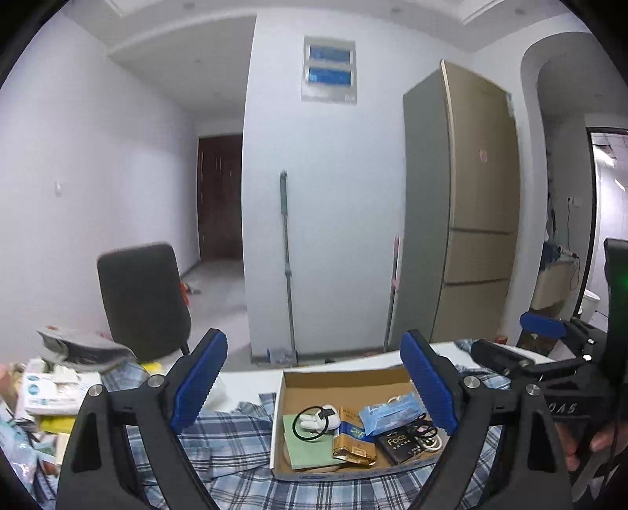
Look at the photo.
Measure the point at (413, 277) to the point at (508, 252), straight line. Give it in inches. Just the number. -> 23.0
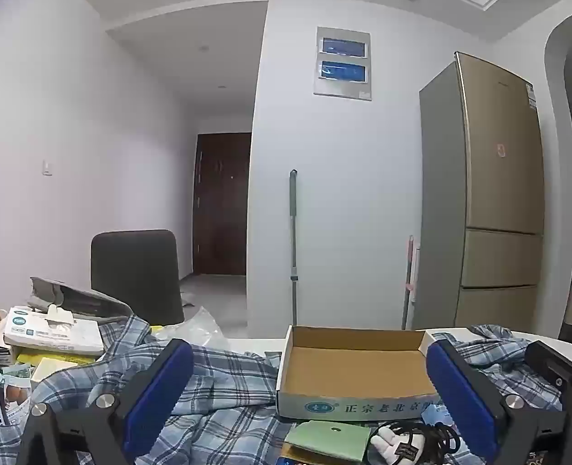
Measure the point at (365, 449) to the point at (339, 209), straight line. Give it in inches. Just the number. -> 52.1
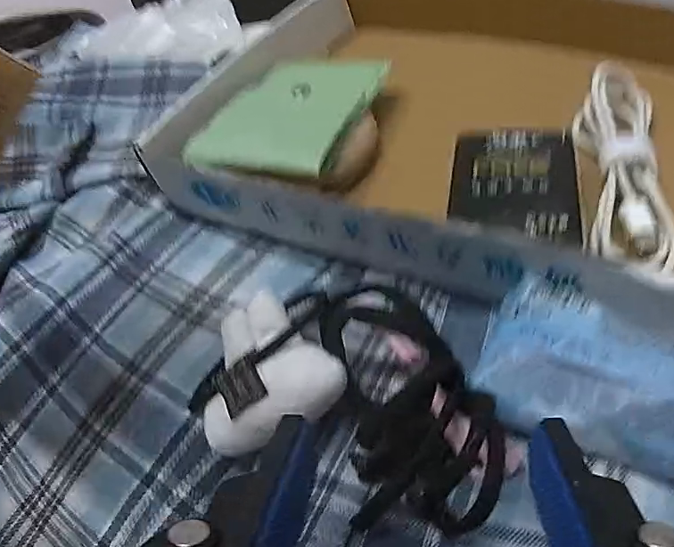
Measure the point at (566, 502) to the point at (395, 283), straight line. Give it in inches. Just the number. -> 4.9
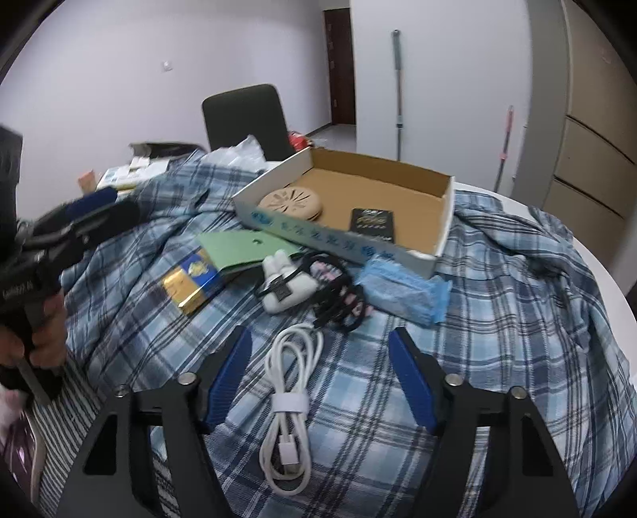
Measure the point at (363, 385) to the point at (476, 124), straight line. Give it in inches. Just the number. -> 53.2
